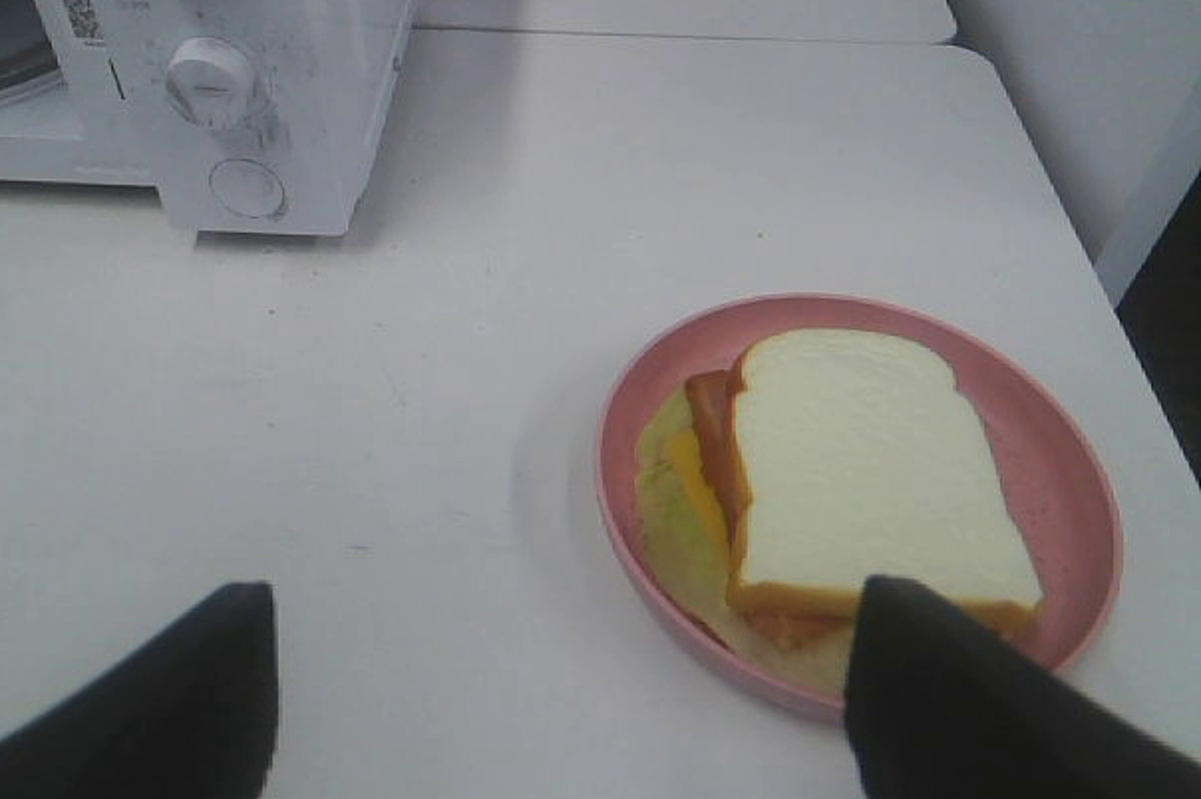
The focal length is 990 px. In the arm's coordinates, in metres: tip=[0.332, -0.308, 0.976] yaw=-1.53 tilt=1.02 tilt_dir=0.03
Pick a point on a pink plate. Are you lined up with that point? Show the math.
Pink plate: pixel (1066, 452)
Going straight down, the gripper lands: below the image
Gap right in the image ≈ 0.222 m
Gap up in the image ≈ 0.185 m
Image right, in the arm's axes = (cos(yaw), sin(yaw)) = (cos(-1.53), sin(-1.53)) = (0.041, -0.999)
Image up, in the arm's axes = (-sin(yaw), cos(yaw)) = (0.999, 0.041)
Move = gap right × image right + gap up × image up = 0.222 × (0.041, -0.999) + 0.185 × (0.999, 0.041) = (0.194, -0.214) m
Goal = tip + move = (0.332, -0.308) + (0.194, -0.214) = (0.526, -0.522) m
Distance to move = √(0.194² + (-0.214)²) = 0.289 m
Lined up (within 0.02 m)? 0.289 ≥ 0.02, so no
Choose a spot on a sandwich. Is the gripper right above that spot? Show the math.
Sandwich: pixel (865, 474)
Going straight down, the gripper lands: below the image
Gap right in the image ≈ 0.125 m
Gap up in the image ≈ 0.158 m
Image right, in the arm's axes = (cos(yaw), sin(yaw)) = (cos(-1.53), sin(-1.53)) = (0.041, -0.999)
Image up, in the arm's axes = (-sin(yaw), cos(yaw)) = (0.999, 0.041)
Move = gap right × image right + gap up × image up = 0.125 × (0.041, -0.999) + 0.158 × (0.999, 0.041) = (0.163, -0.118) m
Goal = tip + move = (0.332, -0.308) + (0.163, -0.118) = (0.495, -0.426) m
Distance to move = √(0.163² + (-0.118)²) = 0.201 m
Lined up (within 0.02 m)? 0.201 ≥ 0.02, so no
